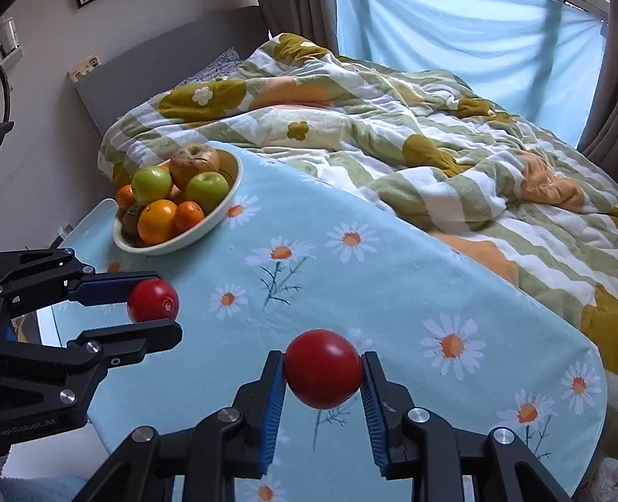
Query: Which is the closer of the two, the point at (325, 413) or the point at (205, 288)?
Result: point at (325, 413)
Query: Which is the closer of the two, the point at (189, 360) or the point at (307, 77)?
Result: point at (189, 360)
Query: Which is the closer of the two, the point at (123, 352) or the point at (147, 419)?
Result: point at (123, 352)
Query: Please give distance of the point at (104, 427) from the point at (189, 360). Use centimeters.
Result: 13.0
Query: So how far away from us is the point at (104, 427) in this picture in centimeters?
Result: 19.8
Query: need distance the point at (147, 419) to the point at (325, 413)
Use centimeters.
Result: 16.8
